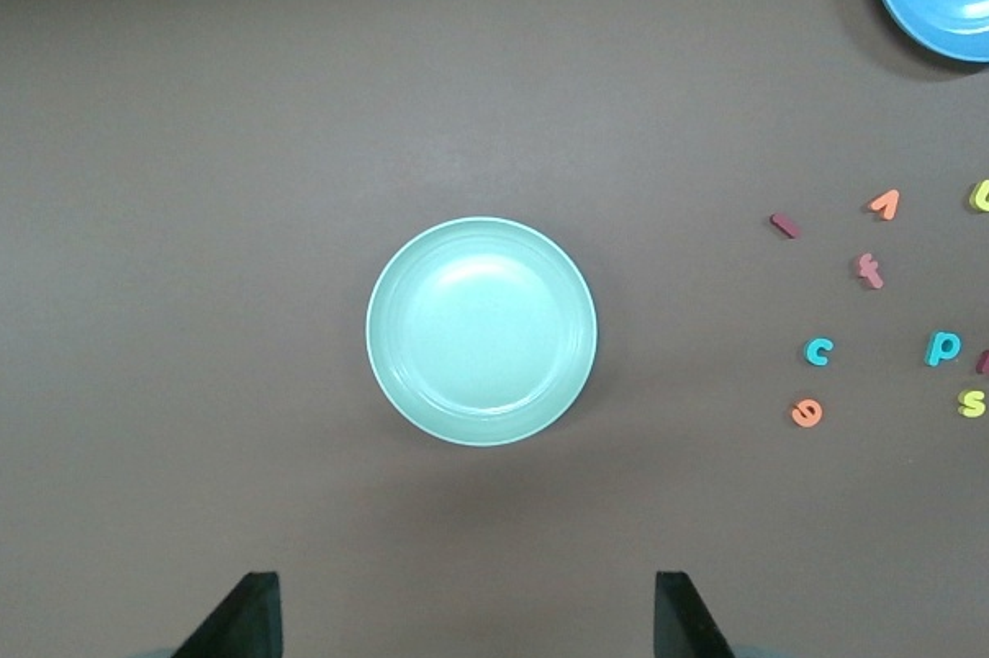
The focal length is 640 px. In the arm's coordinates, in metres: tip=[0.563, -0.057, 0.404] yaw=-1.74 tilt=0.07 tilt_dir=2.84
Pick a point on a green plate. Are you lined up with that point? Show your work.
Green plate: at (480, 318)
Going straight down, the gripper lands at: (502, 344)
Gap right in the image ≈ -0.018 m
Gap up in the image ≈ 0.023 m
Image right, in the arm's axes = (cos(yaw), sin(yaw)) = (cos(-1.74), sin(-1.74)) = (-0.168, -0.986)
Image up, in the arm's axes = (-sin(yaw), cos(yaw)) = (0.986, -0.168)
Move = gap right × image right + gap up × image up = -0.018 × (-0.168, -0.986) + 0.023 × (0.986, -0.168) = (0.026, 0.014) m
New position = tip + move = (0.563, -0.057) + (0.026, 0.014) = (0.589, -0.043) m
Distance to move = √(0.026² + 0.014²) = 0.030 m
Lined up (within 0.02 m)? 0.030 ≥ 0.02, so no
